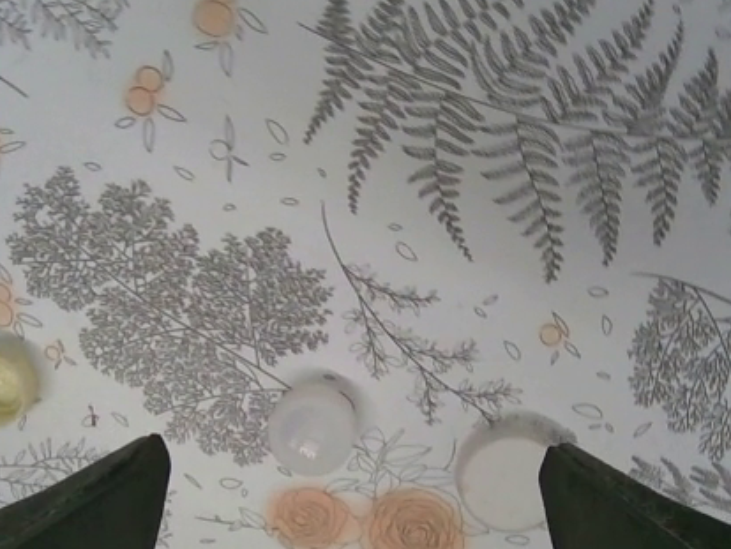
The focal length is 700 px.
Sweeping your eyes across the image from left to right, which do you reach first, the white cap near (511,472) or the whitish cap near (315,424)?
The whitish cap
If the whitish cap near (315,424) were stacked directly on top of the white cap near (511,472), which way would the whitish cap near (315,424) have to shift sideways in the image: left or right?
Right
